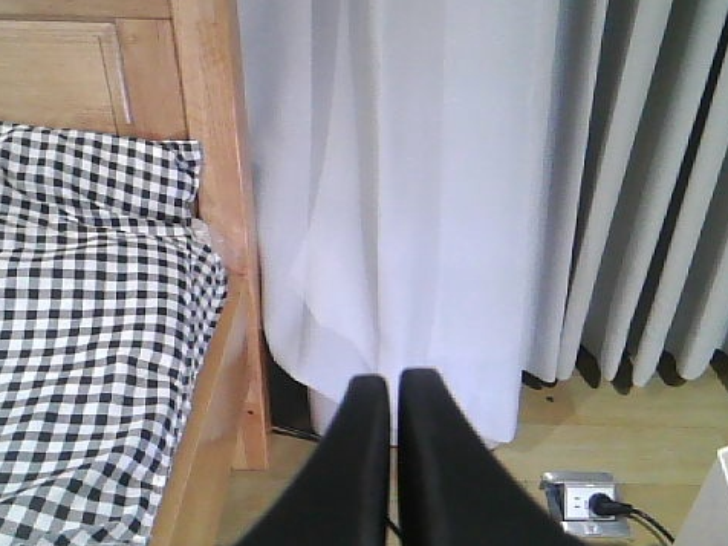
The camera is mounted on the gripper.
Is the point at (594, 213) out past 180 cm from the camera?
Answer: no
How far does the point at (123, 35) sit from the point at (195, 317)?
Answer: 34.2 cm
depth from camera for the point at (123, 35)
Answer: 88.8 cm
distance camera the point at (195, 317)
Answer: 85.1 cm
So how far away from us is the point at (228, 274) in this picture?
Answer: 105.1 cm
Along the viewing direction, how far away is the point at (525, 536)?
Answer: 7.5 cm
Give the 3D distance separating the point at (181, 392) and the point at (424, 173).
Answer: 46.8 cm
